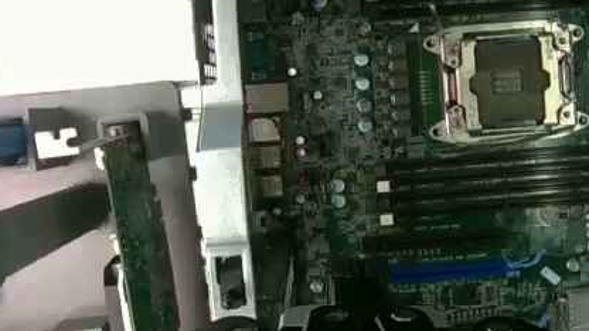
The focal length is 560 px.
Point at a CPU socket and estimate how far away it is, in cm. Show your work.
Location: (506, 70)
Edge pixels: (442, 86), (572, 78)
Apparent size = sqrt((572 - 442)^2 + (86 - 78)^2) = 130 px
True size: about 8.3 cm
Distance = focal length * true size / apparent size = 560 * 8.3 / 130 = 35.8 cm
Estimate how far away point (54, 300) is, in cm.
36.3
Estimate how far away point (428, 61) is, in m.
0.35
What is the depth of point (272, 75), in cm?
35.2
